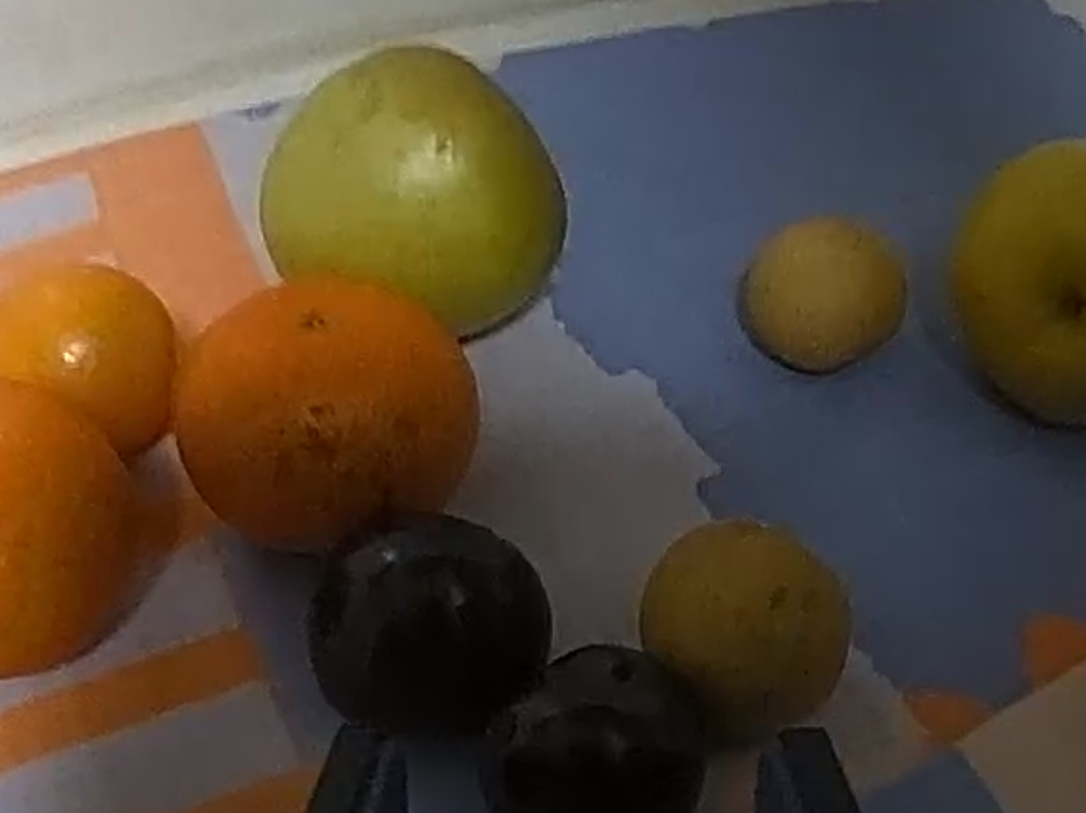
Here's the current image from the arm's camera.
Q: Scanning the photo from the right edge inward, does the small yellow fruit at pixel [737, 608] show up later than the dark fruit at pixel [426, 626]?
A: no
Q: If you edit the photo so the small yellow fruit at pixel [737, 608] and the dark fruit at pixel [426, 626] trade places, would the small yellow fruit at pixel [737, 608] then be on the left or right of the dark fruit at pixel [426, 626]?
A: left
